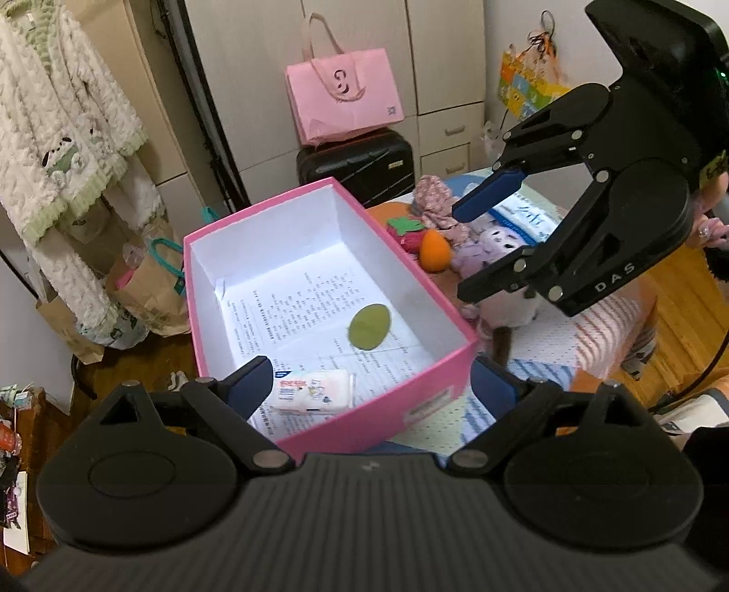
Please verify whether the lens is less than 40 centimetres from the pink box at (413,401). Format: JSON
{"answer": true}

30 centimetres: is the strawberry toy at (406,231) farther than that from the camera? Format: JSON
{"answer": true}

The orange sponge at (434,250) or the black suitcase at (354,166): which one is nearer the camera? Format: JSON
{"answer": "orange sponge"}

What's the camera depth reading for the green egg-shaped sponge at (370,326) in cm? Roughly is fine. Format: JSON
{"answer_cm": 38}

